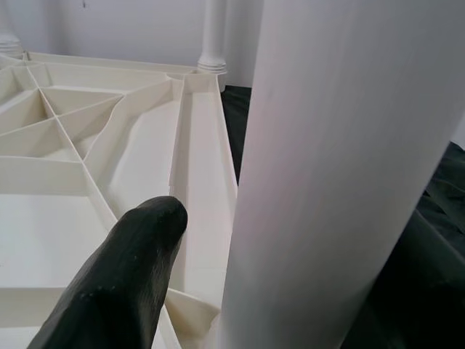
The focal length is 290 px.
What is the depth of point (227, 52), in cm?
49.4
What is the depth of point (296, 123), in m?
0.050
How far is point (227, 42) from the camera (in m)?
0.486
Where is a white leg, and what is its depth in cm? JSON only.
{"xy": [357, 105], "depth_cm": 4.5}
